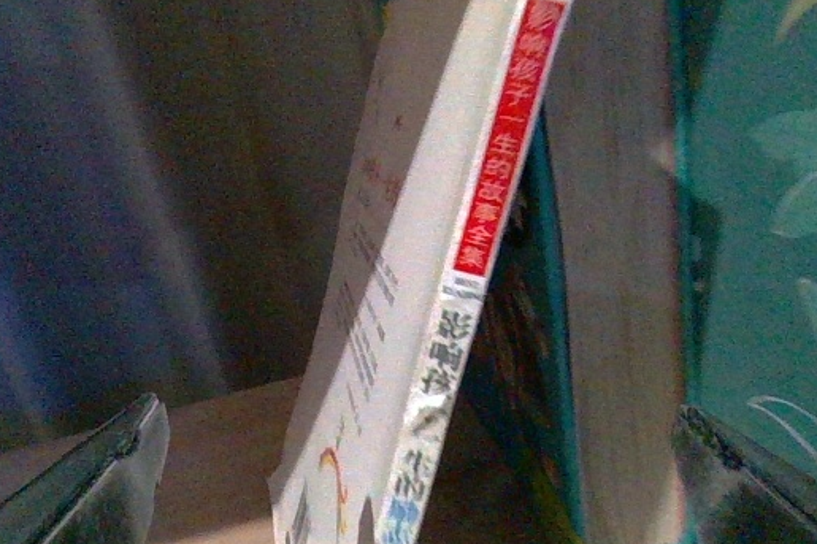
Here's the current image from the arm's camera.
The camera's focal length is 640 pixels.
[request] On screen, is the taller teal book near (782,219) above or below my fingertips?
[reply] above
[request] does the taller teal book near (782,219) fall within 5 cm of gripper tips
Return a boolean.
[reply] false
